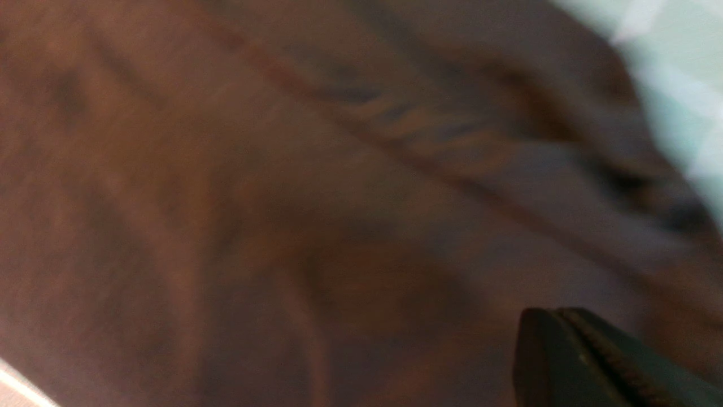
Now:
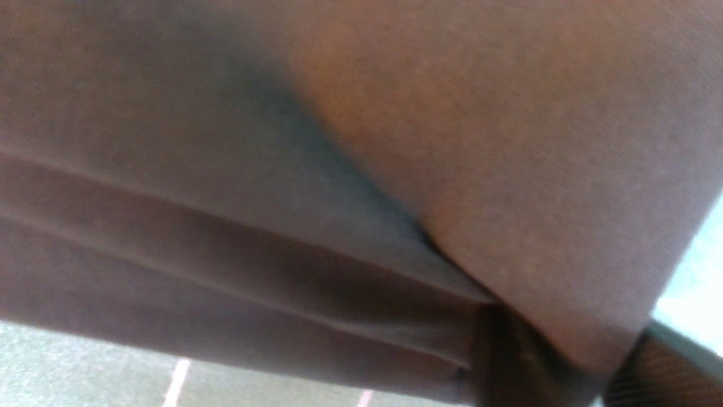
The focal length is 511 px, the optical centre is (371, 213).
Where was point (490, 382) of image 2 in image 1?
on the gripper
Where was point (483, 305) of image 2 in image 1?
moved
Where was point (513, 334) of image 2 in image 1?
on the gripper
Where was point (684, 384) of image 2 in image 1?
on the gripper
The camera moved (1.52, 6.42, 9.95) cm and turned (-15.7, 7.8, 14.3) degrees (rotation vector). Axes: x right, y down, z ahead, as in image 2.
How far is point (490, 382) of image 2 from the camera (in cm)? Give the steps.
In image 1: it moves with the camera, so can't triangulate
Depth by eye ≈ 8.5 cm
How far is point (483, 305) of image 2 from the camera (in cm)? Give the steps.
In image 1: it moved, so can't triangulate
Depth by eye ≈ 10.9 cm
